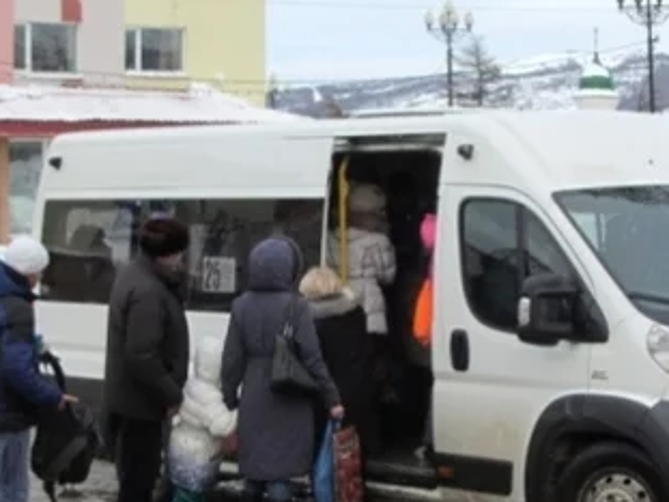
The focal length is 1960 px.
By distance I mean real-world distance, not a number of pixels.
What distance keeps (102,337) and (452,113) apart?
3.32m

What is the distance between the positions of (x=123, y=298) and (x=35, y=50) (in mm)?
43109

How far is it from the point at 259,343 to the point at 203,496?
0.99m

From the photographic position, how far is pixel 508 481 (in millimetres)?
10773

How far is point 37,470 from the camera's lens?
32.5ft

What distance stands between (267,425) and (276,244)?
0.96 metres

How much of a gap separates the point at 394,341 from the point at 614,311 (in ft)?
6.37

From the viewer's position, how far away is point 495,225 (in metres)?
11.0

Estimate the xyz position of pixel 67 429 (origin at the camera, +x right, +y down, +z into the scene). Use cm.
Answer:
(-133, 89, 984)

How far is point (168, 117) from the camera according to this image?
51.9m

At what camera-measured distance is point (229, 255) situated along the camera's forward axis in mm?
12550

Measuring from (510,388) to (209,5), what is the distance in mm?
44990

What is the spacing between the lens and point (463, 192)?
11.1 m

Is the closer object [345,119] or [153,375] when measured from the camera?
[153,375]

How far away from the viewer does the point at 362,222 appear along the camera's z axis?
11.9 metres

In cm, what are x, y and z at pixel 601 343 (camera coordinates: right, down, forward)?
(141, 49, 1030)

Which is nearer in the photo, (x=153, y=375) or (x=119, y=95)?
(x=153, y=375)

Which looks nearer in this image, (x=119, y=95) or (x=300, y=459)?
(x=300, y=459)

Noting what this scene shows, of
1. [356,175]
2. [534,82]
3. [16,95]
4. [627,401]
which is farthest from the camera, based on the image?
[534,82]

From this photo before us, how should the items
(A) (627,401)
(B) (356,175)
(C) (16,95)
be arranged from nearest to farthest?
1. (A) (627,401)
2. (B) (356,175)
3. (C) (16,95)

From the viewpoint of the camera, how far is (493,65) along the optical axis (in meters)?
67.4

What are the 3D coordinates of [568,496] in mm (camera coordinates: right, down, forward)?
(1259, 1317, 10432)

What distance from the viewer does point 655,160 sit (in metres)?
11.2
